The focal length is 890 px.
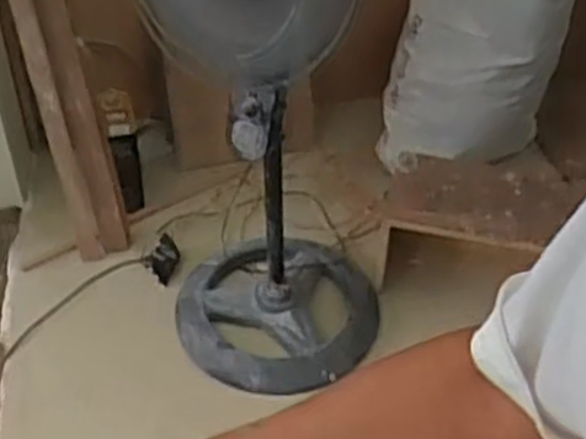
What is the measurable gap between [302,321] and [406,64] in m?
0.64

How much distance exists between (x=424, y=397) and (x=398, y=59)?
154.9 centimetres

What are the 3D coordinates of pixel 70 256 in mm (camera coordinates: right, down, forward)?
(-476, 79, 1882)

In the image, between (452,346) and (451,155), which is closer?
(452,346)

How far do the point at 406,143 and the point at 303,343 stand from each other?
1.725 feet

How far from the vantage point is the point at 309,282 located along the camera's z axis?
1783 mm

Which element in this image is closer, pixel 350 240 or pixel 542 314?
pixel 542 314

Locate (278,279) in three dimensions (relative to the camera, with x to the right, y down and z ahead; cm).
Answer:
(-2.9, 11.8, 174.9)

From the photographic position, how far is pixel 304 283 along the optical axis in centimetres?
176.1

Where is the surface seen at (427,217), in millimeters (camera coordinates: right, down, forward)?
(254, -5, 1720)

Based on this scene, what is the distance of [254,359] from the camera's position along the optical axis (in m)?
1.70

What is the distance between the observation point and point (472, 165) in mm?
1979

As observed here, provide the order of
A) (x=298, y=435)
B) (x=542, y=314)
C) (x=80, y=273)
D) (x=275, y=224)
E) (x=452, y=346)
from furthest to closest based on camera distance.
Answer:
(x=80, y=273)
(x=275, y=224)
(x=298, y=435)
(x=452, y=346)
(x=542, y=314)

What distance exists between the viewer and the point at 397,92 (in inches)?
80.29

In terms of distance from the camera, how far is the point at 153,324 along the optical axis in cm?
180.9

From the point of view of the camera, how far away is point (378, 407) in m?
0.52

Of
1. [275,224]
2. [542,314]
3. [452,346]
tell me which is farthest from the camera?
[275,224]

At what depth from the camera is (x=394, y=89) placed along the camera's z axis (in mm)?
2035

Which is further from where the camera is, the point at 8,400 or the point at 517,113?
the point at 517,113

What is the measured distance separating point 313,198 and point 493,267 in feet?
1.51

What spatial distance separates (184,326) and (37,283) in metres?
0.42

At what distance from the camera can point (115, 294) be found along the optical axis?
181.1 cm

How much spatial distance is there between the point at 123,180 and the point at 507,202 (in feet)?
2.66
